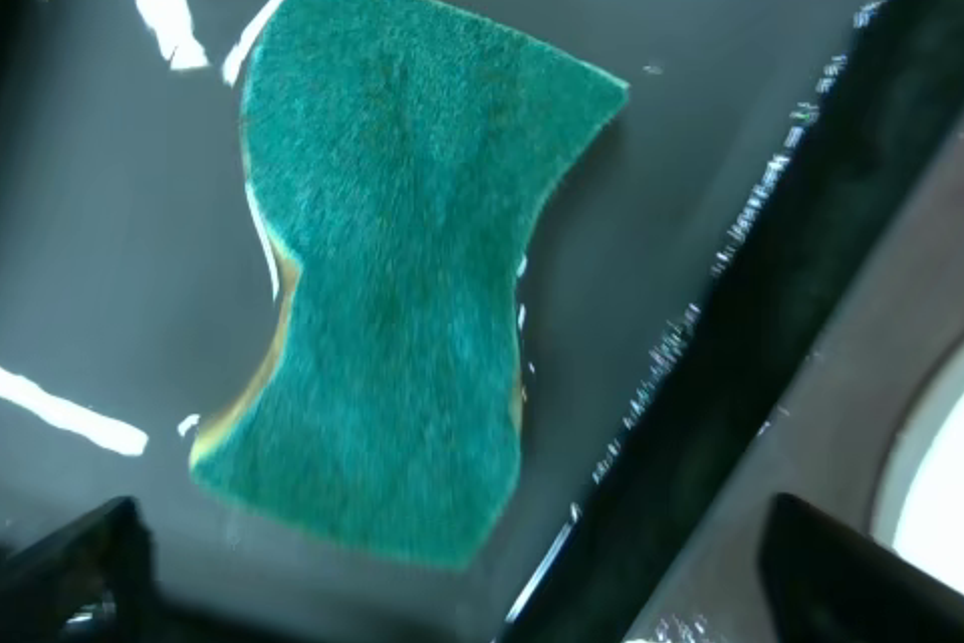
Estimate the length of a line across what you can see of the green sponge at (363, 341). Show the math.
Real span ~ 11.3 cm
Endpoints: (310, 531), (457, 11)
Apparent span = sqrt((457 - 310)**2 + (531 - 11)**2) = 540 px
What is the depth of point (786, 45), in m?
0.154
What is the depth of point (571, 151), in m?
0.128
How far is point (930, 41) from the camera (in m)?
0.136
